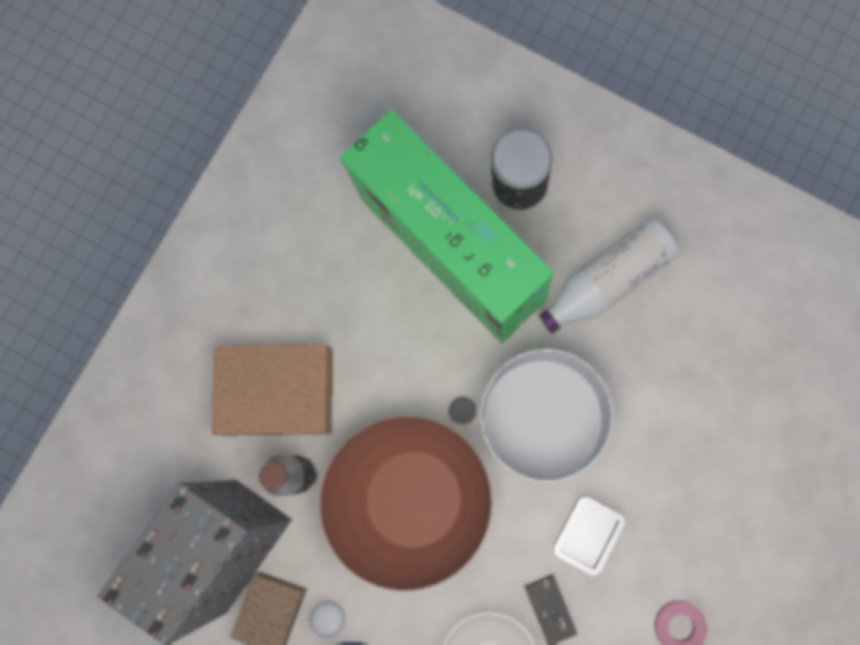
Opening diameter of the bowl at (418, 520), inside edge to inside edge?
0.19 metres

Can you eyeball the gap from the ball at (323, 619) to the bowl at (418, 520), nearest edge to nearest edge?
0.07 metres

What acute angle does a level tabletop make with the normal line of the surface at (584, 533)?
90 deg

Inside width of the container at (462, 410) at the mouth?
0.03 metres

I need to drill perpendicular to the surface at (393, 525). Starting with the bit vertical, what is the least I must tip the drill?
0 deg

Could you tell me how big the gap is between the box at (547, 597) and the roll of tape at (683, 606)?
0.09 metres

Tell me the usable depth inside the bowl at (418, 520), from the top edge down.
0.09 metres

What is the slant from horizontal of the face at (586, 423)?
0 deg

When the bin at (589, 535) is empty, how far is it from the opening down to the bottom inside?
0.03 metres

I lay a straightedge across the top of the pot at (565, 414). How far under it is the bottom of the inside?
0.11 metres

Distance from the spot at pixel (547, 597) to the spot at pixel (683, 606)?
0.17 metres

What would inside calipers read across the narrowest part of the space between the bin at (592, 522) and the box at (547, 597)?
0.02 metres

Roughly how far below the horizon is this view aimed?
81 deg

